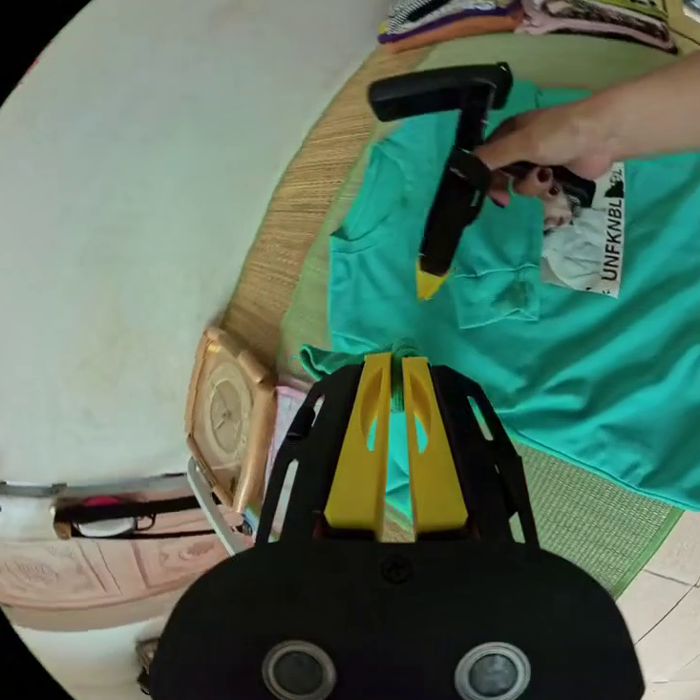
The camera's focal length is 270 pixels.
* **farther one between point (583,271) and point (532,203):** point (532,203)
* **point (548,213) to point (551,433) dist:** 29.2 cm
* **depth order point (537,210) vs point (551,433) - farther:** point (537,210)
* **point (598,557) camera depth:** 17.2 cm
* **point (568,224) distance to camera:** 25.7 cm
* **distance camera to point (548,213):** 27.4 cm
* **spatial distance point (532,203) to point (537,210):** 1.3 cm
